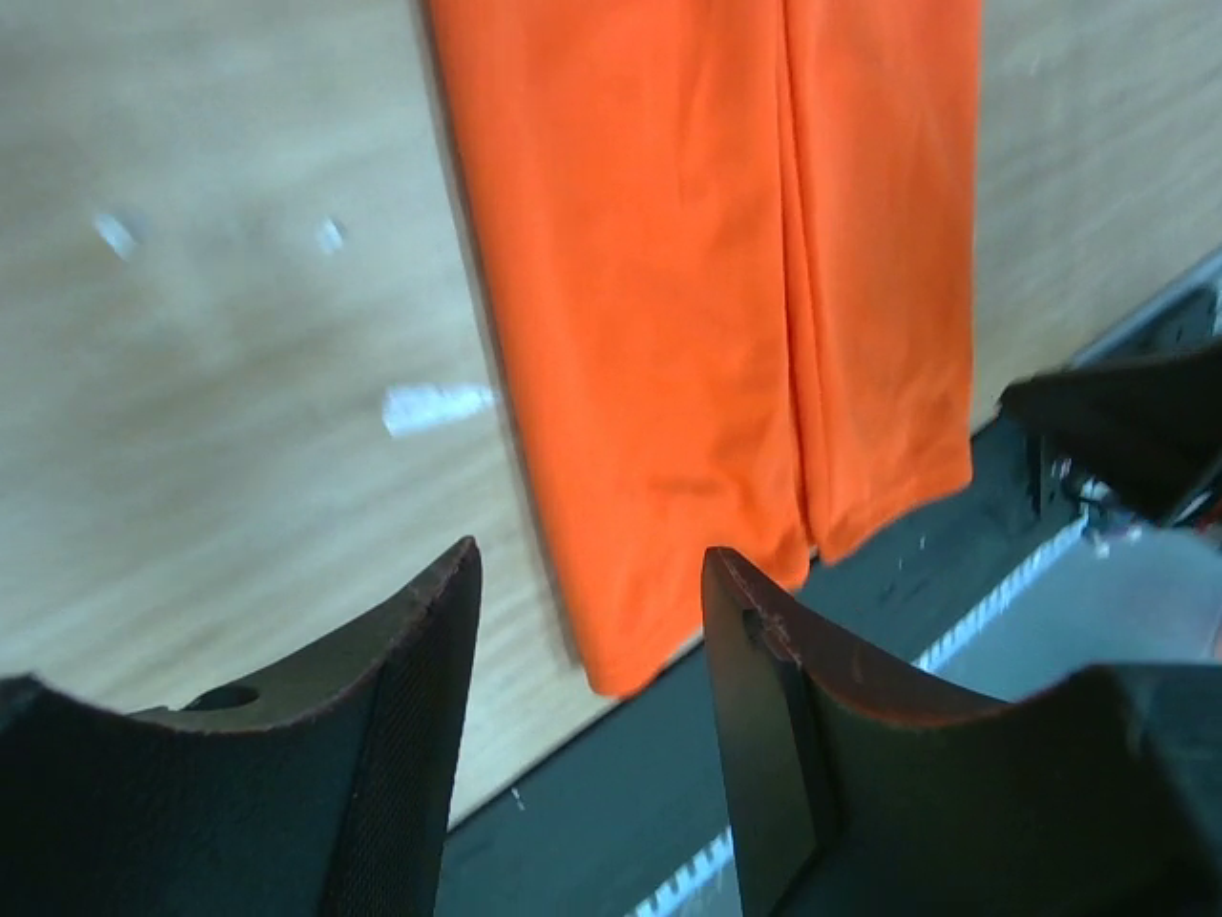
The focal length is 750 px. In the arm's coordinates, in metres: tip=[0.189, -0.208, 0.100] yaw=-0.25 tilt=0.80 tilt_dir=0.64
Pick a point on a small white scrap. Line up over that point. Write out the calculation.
Small white scrap: at (434, 405)
Going straight down, the gripper lands at: (432, 451)
Error right in the image ≈ 0.001 m
Error up in the image ≈ 0.014 m
Image right, in the arm's axes = (cos(yaw), sin(yaw)) = (cos(-0.25), sin(-0.25)) = (0.969, -0.247)
Image up, in the arm's axes = (-sin(yaw), cos(yaw)) = (0.247, 0.969)
Move = error right × image right + error up × image up = 0.001 × (0.969, -0.247) + 0.014 × (0.247, 0.969) = (0.004, 0.013) m
Target = tip + move = (0.189, -0.208) + (0.004, 0.013) = (0.193, -0.195) m
Distance to move = √(0.004² + 0.013²) = 0.014 m
Lined up before moving (within 0.02 m)? 0.014 < 0.02, so yes
